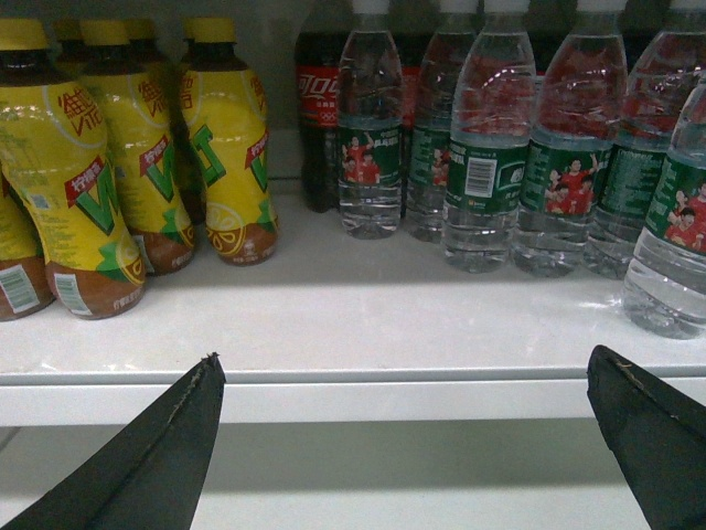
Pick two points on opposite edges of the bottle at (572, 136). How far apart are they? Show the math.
Actual size ≈ 5.8 cm
Opposite edges: (533, 128), (611, 144)
Size in pixels = √((611 - 533)² + (144 - 128)²) = 80 px
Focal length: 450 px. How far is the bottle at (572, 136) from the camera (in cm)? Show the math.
Distance from the camera = focal length · actual size / size in pixels = 450 · 5.8 / 80 = 32.6 cm
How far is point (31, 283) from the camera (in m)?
0.336
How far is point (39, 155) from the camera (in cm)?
26.8
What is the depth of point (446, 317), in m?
0.352
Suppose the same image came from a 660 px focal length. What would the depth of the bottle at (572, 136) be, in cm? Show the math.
Distance from the camera = focal length · actual size / size in pixels = 660 · 5.8 / 80 = 47.9 cm
